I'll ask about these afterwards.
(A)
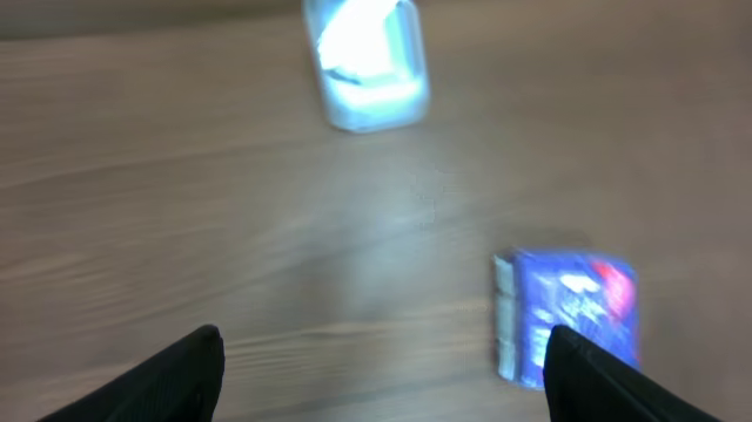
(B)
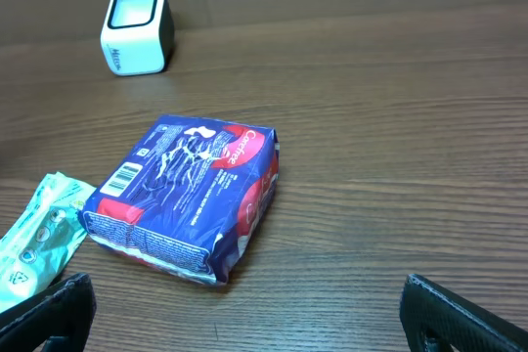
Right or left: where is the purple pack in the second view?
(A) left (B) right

A

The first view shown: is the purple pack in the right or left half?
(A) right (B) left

A

